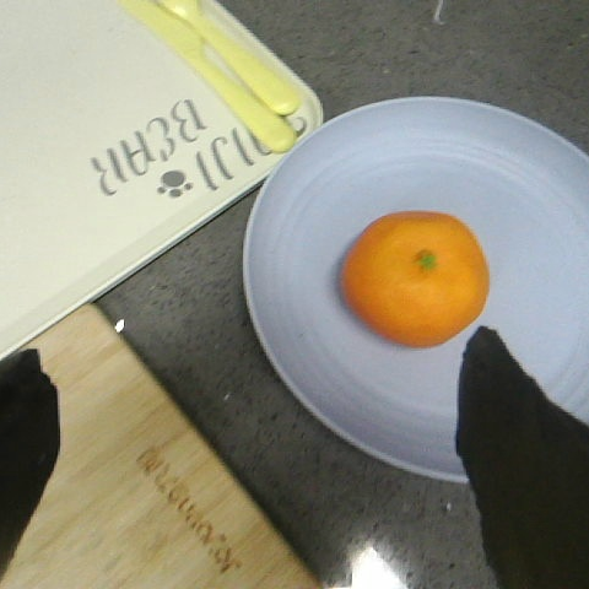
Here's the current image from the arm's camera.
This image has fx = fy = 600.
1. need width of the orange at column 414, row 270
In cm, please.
6.9
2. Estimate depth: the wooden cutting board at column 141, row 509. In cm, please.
28.7
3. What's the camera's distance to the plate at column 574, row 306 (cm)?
33.9
